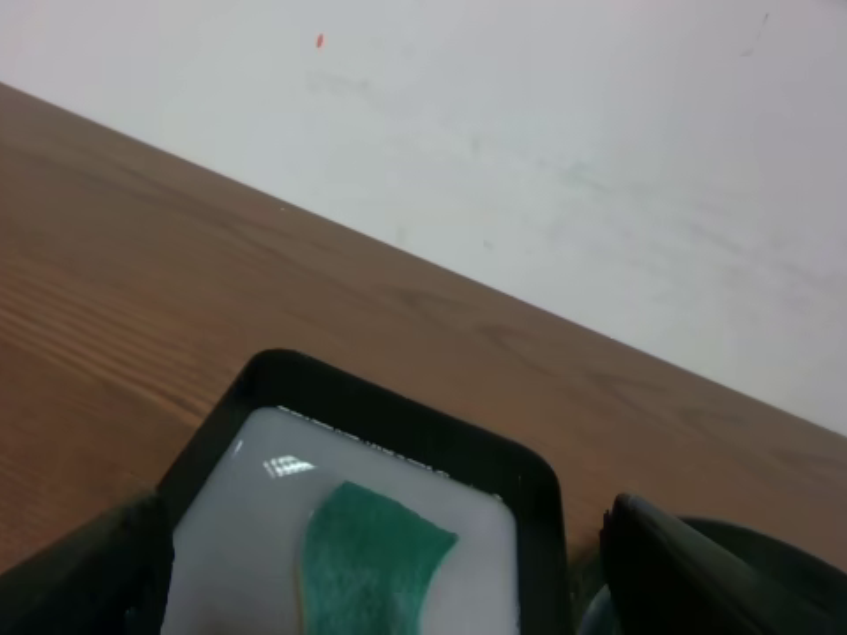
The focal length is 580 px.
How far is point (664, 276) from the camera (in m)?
0.587
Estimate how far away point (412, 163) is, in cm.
57.9
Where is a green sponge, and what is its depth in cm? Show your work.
Position in the image: (374, 549)
Opposite edges: (304, 548), (423, 597)
Apparent size = √((423 - 304)² + (597 - 548)²) = 129 px
Physical size ≈ 5.5 cm
Depth = focal length × physical size / apparent size = 580 × 5.5 / 129 = 24.7 cm
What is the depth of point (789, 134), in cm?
50.6
